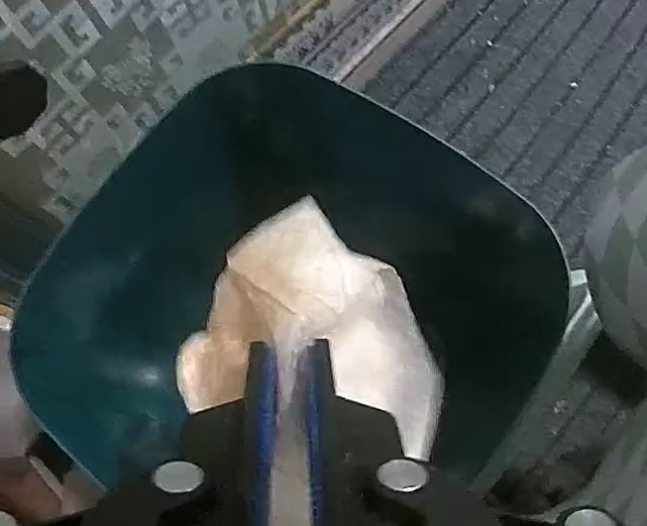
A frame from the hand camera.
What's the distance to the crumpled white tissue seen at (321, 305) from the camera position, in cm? 12.6 centimeters
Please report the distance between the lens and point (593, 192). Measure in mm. 565 millimeters
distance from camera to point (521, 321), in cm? 30.4 centimeters
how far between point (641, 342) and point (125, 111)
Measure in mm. 342 millimeters
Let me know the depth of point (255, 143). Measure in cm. 35.9 centimeters
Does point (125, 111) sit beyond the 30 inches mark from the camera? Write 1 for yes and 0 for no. 0
